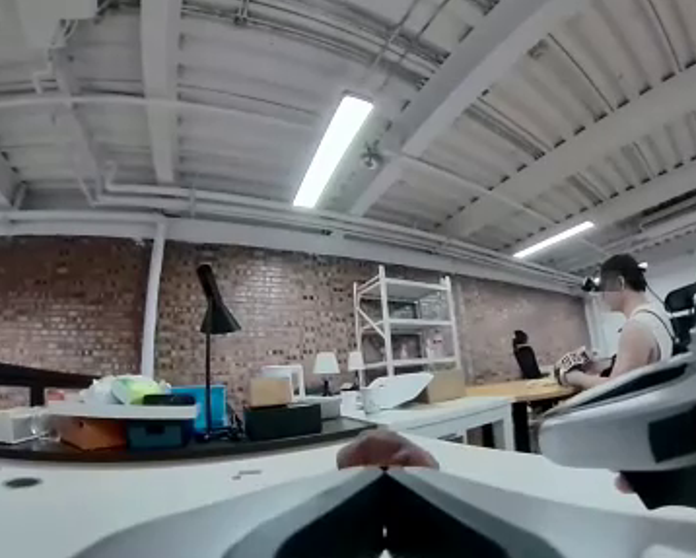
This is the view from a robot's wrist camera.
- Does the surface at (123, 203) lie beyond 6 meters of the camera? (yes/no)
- no
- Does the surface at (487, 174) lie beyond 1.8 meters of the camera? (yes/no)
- yes
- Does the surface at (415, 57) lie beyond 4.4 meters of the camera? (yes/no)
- no
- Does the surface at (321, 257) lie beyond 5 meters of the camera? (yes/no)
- no
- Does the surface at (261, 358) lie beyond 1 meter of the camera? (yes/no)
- yes
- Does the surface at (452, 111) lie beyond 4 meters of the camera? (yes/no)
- no
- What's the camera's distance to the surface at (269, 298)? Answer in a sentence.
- It's roughly 3.09 meters from the lens.
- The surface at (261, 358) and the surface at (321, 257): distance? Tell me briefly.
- ~1.37 meters
